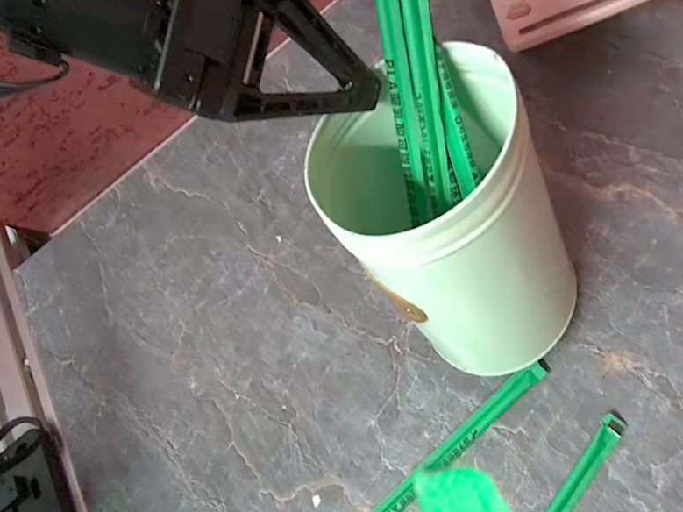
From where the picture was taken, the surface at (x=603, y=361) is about 34 cm away.
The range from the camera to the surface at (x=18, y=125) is 58 cm.
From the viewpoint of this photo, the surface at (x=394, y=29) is 26 cm away.
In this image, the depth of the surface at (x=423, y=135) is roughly 28 cm.
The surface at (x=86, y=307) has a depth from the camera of 55 cm.
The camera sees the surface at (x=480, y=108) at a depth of 29 cm.
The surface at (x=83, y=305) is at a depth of 55 cm.
